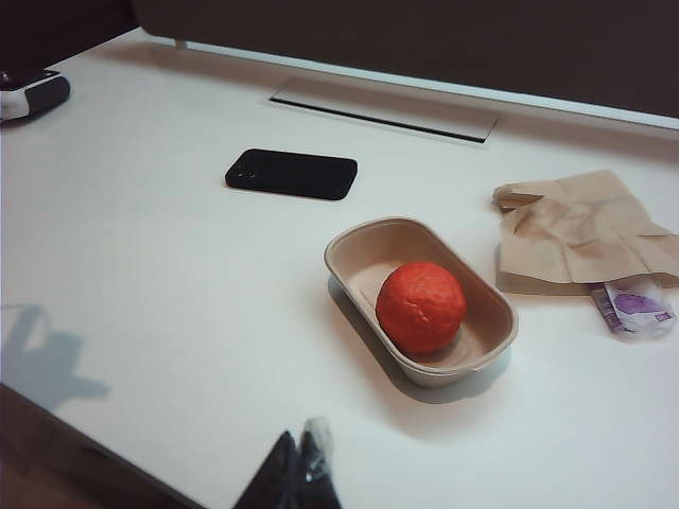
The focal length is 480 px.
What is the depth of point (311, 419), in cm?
38.0
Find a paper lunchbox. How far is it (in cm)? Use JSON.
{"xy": [350, 247], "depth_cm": 47.7}
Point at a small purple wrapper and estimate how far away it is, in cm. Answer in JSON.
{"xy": [637, 305], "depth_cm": 43.8}
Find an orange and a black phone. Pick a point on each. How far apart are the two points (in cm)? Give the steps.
Orange: pixel (421, 305), depth ≈ 37.8 cm
Black phone: pixel (292, 173), depth ≈ 62.7 cm
Difference across the image ≈ 19.4 cm
Depth difference = 62.7 − 37.8 = 24.9 cm
Straight-line distance = √(difference across the image² + depth difference²) = √(19.4² + 24.9²) = 31.6 cm
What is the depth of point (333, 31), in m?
0.81
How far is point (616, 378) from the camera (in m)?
0.40
